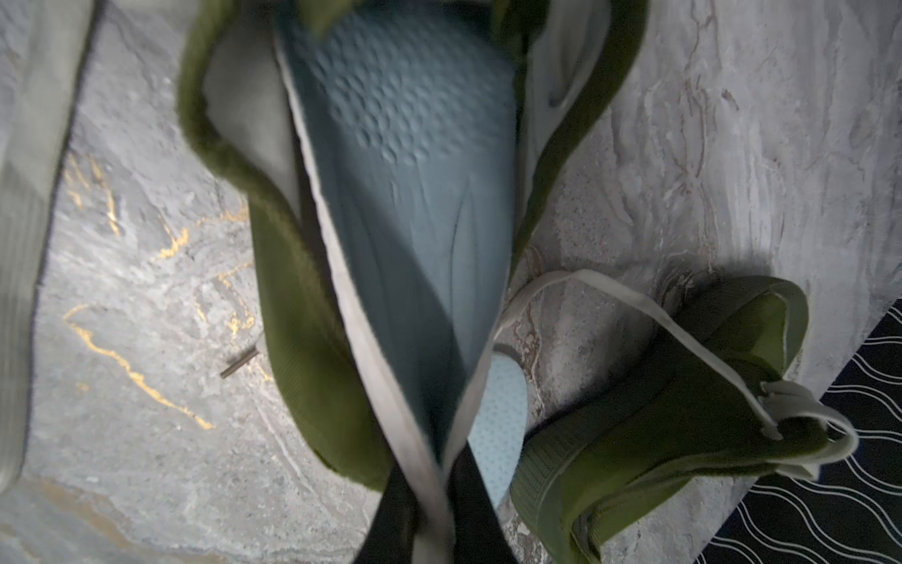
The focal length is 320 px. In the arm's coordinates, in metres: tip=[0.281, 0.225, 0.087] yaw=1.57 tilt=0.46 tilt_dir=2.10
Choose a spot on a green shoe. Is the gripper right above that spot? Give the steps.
Green shoe: pixel (681, 424)
Going straight down, the gripper lands at: (381, 345)
Error right in the picture ≈ 0.159 m
Error up in the picture ≈ -0.046 m
Picture right, in the arm's axes = (cos(yaw), sin(yaw)) = (cos(1.57), sin(1.57)) = (0.001, 1.000)
Picture up, in the arm's axes = (-sin(yaw), cos(yaw)) = (-1.000, 0.001)
Move = error right · picture right + error up · picture up = 0.159 · (0.001, 1.000) + (-0.046) · (-1.000, 0.001) = (0.046, 0.159) m
Target = tip + move = (0.281, 0.225) + (0.046, 0.159) = (0.327, 0.384) m
Length of the move = √(0.046² + 0.159²) = 0.166 m
Lined up (within 0.02 m)? 0.166 ≥ 0.02, so no
